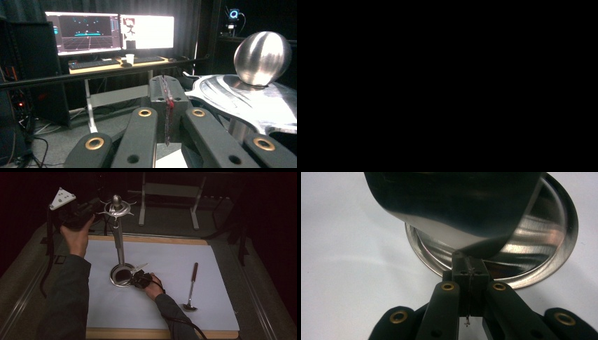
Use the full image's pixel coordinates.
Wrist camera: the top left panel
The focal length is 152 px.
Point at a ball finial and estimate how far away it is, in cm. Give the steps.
Location: (262, 57)
Opposite edges: (247, 38), (277, 78)
Size in pixels = sqrt((277 - 247)^2 + (78 - 38)^2) = 50 px
Physical size ≈ 3.4 cm
Distance = focal length * physical size / size in pixels = 152 * 3.4 / 50 = 10.3 cm
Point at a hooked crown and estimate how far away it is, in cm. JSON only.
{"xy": [244, 101], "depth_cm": 9.3}
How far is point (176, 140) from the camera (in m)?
0.086
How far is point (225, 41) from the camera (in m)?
1.379
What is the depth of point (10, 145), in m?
1.156
